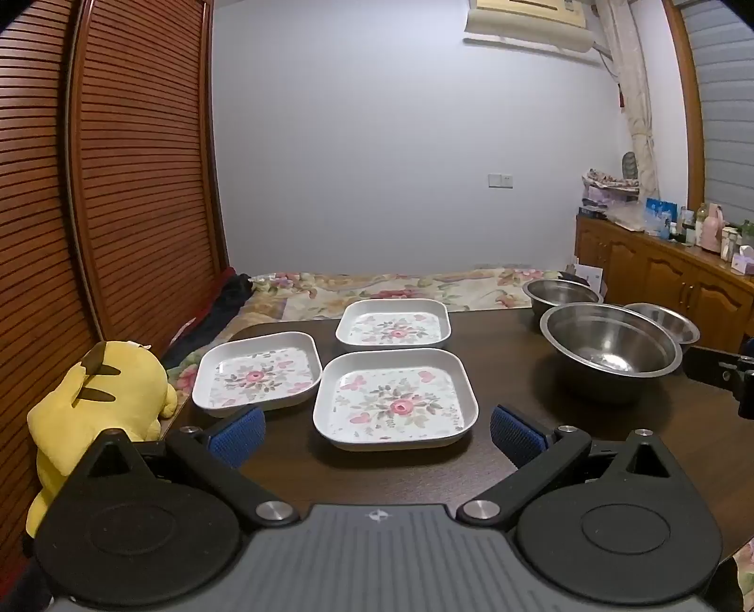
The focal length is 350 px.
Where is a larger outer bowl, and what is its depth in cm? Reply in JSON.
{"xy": [611, 349], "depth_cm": 38.6}
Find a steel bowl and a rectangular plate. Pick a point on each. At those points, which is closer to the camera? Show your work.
Steel bowl: at (668, 319), depth ≈ 41.2 cm
Rectangular plate: at (409, 398), depth ≈ 35.7 cm
Compare the depths: 35.7 < 41.2
Closer: rectangular plate
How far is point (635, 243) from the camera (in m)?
1.486
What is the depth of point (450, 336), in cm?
43.8
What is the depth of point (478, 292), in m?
1.379
